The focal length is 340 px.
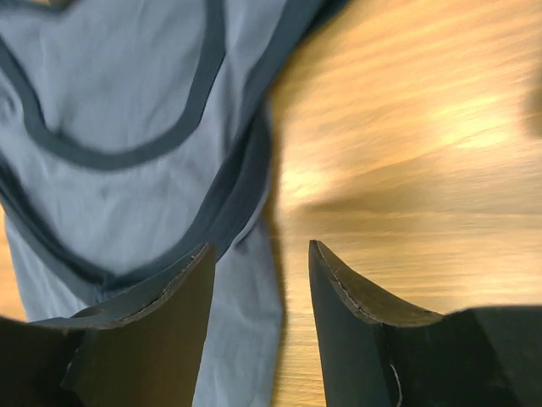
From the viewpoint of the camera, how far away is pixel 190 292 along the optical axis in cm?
10.4

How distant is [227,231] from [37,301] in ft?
0.726

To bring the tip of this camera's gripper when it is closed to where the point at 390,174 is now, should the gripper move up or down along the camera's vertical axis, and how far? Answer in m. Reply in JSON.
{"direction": "up", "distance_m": 0.036}

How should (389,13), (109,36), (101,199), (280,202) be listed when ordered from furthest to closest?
(101,199) > (109,36) > (280,202) > (389,13)

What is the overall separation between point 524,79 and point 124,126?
0.230 metres

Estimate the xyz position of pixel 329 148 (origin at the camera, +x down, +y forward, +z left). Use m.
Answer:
(-0.031, 0.183, -0.031)

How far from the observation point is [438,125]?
0.532 feet

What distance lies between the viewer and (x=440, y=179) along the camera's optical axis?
16.6 centimetres

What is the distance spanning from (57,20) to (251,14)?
0.498ft

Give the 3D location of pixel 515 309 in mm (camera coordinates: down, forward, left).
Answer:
(10, 33, -24)

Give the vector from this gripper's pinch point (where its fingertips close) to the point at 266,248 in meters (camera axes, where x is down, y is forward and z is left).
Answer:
(0.007, 0.057, -0.001)

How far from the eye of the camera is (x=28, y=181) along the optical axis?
27.6cm

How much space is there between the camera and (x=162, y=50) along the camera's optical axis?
0.209 meters

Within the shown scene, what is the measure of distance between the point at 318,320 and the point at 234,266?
0.106 metres

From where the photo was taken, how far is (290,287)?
0.205m

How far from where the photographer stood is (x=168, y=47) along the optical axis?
0.207 meters

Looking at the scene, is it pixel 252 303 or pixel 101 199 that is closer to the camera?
pixel 252 303

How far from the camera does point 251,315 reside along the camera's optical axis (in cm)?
21.7

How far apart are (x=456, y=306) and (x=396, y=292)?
0.030 meters

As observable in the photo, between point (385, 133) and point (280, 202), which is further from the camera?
point (280, 202)

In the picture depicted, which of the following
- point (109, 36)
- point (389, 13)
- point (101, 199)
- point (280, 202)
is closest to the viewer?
point (389, 13)

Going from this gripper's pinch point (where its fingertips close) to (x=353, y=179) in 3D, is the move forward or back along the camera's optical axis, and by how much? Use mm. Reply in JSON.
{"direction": "forward", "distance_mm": 32}

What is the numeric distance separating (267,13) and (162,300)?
15.9 cm

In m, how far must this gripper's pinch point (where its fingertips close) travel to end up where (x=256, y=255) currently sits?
0.060

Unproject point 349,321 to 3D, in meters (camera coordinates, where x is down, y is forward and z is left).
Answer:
(0.025, 0.071, -0.016)

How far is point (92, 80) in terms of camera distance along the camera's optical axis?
9.20 inches

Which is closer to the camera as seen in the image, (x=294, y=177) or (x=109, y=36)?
(x=294, y=177)
